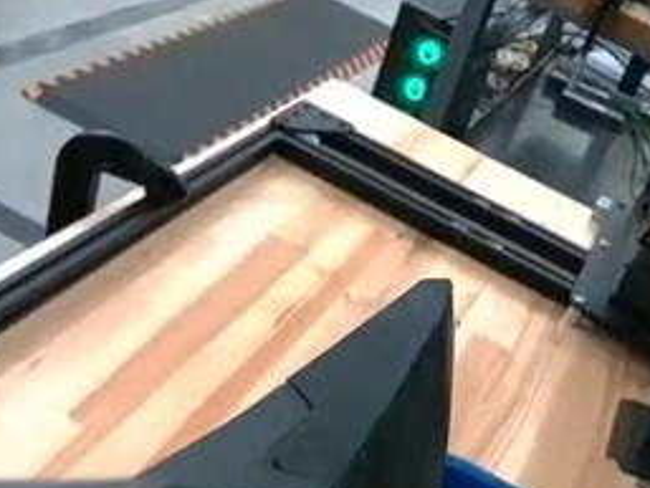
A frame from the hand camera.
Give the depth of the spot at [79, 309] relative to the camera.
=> 58.2 cm.
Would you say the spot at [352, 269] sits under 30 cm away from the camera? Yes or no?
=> No.
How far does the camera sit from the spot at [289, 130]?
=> 78.6 cm.
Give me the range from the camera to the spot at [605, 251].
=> 73.0 cm.
